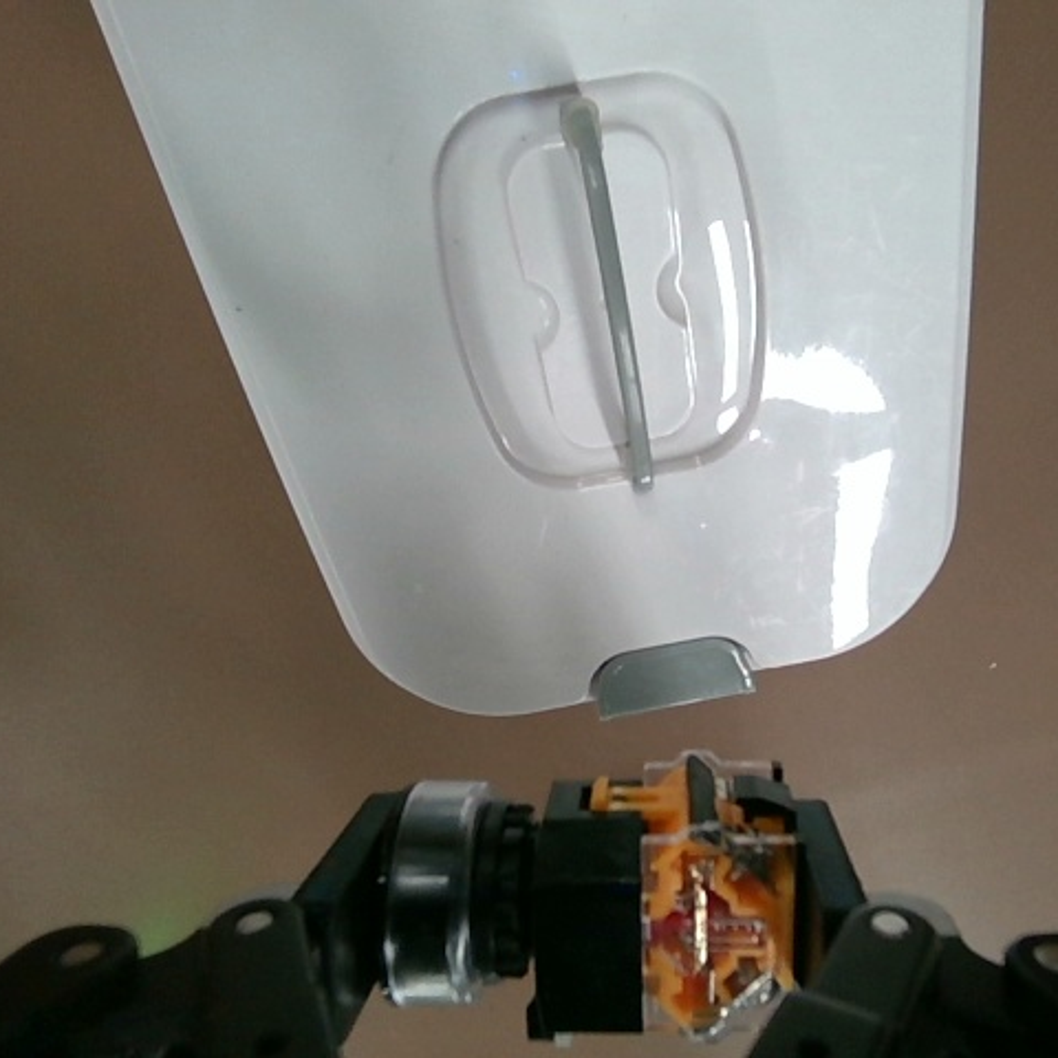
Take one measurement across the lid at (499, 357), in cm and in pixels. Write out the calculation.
Actual size ≈ 23.6 cm
Edge pixels: (234, 357), (964, 357)
Size in the image = 964 - 234 = 730 px
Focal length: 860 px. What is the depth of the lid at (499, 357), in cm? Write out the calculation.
Distance from the camera = focal length * actual size / size in the image = 860 * 23.6 / 730 = 27.8 cm
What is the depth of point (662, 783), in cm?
14.6
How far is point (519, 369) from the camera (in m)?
0.276
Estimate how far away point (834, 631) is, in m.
0.340
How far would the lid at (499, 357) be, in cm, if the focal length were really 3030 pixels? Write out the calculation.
Distance from the camera = focal length * actual size / size in the image = 3030 * 23.6 / 730 = 98.0 cm
